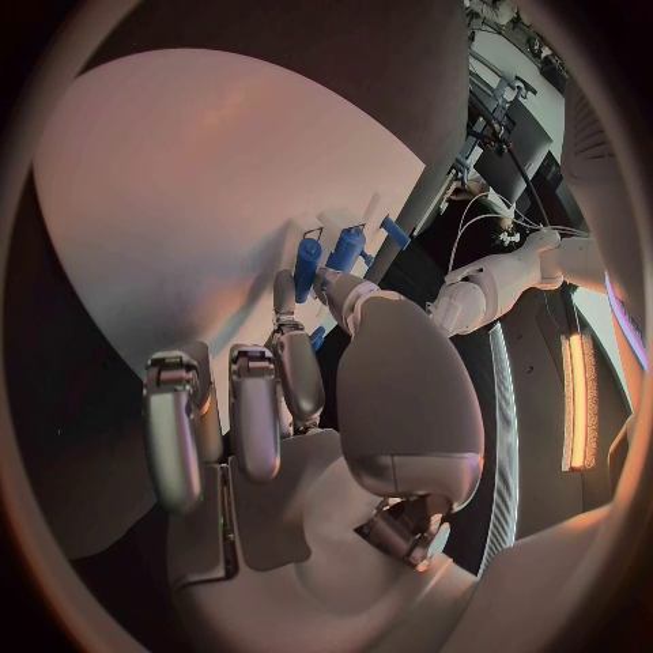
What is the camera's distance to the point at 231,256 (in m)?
0.090

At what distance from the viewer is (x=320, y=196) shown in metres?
0.115

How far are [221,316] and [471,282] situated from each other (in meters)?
0.423

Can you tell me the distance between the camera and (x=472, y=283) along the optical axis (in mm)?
291

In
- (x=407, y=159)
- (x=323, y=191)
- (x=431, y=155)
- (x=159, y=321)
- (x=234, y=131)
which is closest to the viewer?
(x=234, y=131)

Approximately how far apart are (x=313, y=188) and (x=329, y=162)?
0.69 inches

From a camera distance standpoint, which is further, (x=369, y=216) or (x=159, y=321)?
(x=369, y=216)

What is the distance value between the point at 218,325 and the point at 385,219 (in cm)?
22.3

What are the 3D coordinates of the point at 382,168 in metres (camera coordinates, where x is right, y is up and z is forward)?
(0.059, 0.122, 0.147)

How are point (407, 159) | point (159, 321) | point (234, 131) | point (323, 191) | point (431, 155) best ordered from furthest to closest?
point (431, 155), point (407, 159), point (323, 191), point (159, 321), point (234, 131)

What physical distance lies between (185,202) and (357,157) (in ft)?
0.381

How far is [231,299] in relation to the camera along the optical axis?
0.110 meters

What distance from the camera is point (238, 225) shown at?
0.265 ft

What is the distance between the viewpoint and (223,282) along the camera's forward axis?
96 mm

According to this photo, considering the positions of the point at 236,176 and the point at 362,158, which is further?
the point at 362,158

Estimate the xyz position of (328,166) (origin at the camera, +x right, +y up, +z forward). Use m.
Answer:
(0.004, 0.081, 0.101)

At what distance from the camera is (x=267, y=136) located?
0.061 m

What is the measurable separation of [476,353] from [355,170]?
2.428 meters

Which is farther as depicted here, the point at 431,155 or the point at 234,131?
the point at 431,155

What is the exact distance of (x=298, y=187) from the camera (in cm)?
9.5

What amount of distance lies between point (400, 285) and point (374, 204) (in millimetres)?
1485

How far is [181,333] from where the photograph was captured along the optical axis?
88 millimetres

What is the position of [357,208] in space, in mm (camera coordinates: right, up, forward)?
(34, 91, 164)
